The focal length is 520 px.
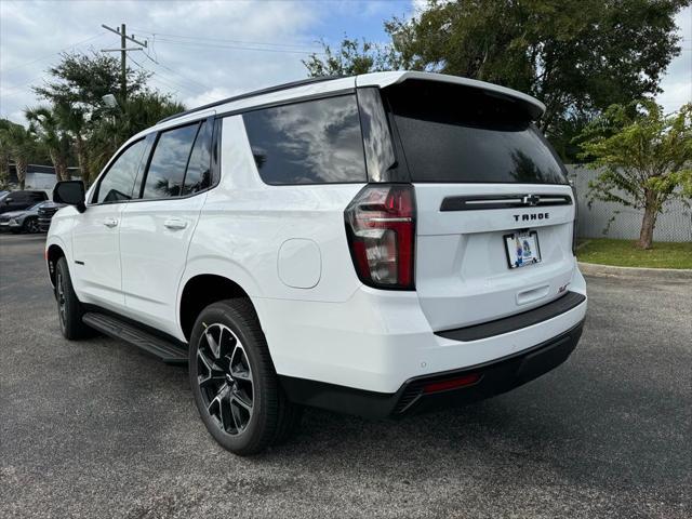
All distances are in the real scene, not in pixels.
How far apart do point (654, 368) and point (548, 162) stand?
2.13 meters

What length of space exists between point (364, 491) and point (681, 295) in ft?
20.3

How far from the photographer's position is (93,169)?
64.6 ft

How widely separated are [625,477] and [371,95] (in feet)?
7.03

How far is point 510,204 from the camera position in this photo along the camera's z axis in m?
2.40

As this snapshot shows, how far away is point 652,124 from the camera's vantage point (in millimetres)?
9656

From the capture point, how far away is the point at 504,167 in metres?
2.53

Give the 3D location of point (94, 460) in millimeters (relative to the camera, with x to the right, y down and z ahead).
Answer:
(-1295, 1034, 2666)

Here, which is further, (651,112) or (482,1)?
(482,1)

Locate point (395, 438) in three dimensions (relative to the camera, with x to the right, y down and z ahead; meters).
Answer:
(0.27, 1.00, 2.88)

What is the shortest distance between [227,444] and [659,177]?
33.0 ft

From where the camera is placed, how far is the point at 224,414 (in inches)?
108

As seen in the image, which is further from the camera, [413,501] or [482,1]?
[482,1]

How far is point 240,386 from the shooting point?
104 inches

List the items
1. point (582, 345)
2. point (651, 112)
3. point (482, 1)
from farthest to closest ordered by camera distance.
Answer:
1. point (482, 1)
2. point (651, 112)
3. point (582, 345)

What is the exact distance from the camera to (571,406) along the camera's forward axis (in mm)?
3289

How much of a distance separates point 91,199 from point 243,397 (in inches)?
101

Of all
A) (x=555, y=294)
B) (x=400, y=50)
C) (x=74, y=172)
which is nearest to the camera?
(x=555, y=294)

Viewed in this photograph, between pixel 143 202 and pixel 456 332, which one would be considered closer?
pixel 456 332

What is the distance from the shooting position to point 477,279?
7.43ft

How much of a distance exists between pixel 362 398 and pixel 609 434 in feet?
5.48

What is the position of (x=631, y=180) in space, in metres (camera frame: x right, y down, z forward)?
(5.89, -1.64, 10.65)

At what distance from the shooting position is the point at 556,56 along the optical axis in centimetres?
1531
